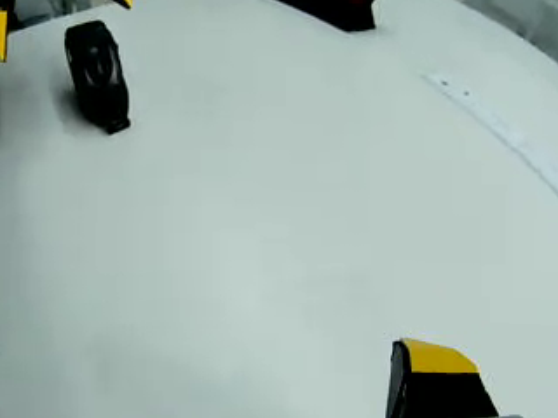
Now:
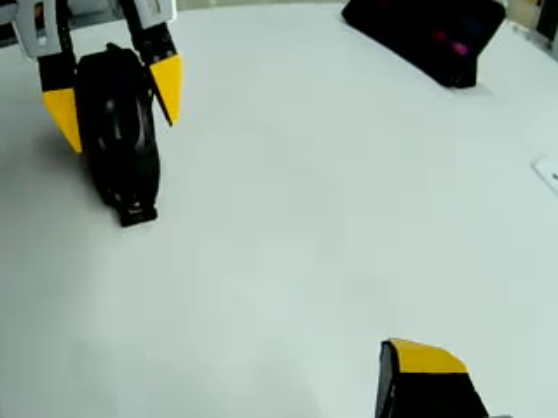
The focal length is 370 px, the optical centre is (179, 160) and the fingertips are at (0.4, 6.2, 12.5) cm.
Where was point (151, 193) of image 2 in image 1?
[126, 111]
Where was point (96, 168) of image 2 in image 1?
[86, 100]
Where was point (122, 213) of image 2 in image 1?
[107, 125]
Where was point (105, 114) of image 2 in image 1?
[90, 56]
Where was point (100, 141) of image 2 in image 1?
[87, 76]
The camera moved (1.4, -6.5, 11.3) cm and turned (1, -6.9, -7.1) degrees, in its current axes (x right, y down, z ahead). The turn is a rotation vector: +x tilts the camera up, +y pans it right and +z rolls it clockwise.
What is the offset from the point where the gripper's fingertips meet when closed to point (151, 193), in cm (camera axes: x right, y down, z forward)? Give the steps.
Same point in image 1: (126, 111)
Lens distortion: small
Without the rotation = (126, 111) rotated by (-1, 6.9, 7.1) degrees = (177, 115)
Shift in y = 115 - 193 = -78 px
Pixels from centre = 115 - 160 = -45 px
Depth = (focal length * move down - pixels from centre * move ahead) / shift = (370 * (-6.5) - (-45) * 11.3) / (-78) = (-2405 - (-508.5)) / (-78) = -1896.5 / (-78) = 24.3 cm
Right of the camera = (x - centre x) * depth / focal length = (151 - 179) * 24.3 / 370 = -1.8 cm
Down from the camera = (y - centre y) * depth / focal length = (193 - 160) * 24.3 / 370 = 2.2 cm
From the fingertips = (right, down, depth) - fingertips = (-1.8, 2.2, 24.3) - (0.4, 6.2, 12.5) = (-2.2, -4.0, 11.8) cm
Would the fingertips close on that exact spot? no
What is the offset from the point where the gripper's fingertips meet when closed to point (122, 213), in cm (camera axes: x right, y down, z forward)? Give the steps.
Same point in image 1: (107, 125)
Lens distortion: small
Without the rotation = (107, 125) rotated by (-1, 6.9, 7.1) degrees = (157, 126)
Shift in y = 126 - 213 = -87 px
Pixels from centre = 126 - 160 = -34 px
Depth = (focal length * move down - pixels from centre * move ahead) / shift = (370 * (-6.5) - (-34) * 11.3) / (-87) = (-2405 - (-384.2)) / (-87) = -2020.8 / (-87) = 23.2 cm
Right of the camera = (x - centre x) * depth / focal length = (122 - 179) * 23.2 / 370 = -3.6 cm
Down from the camera = (y - centre y) * depth / focal length = (213 - 160) * 23.2 / 370 = 3.3 cm
From the fingertips = (right, down, depth) - fingertips = (-3.6, 3.3, 23.2) - (0.4, 6.2, 12.5) = (-4.0, -2.9, 10.7) cm
Would the fingertips close on that exact spot? no
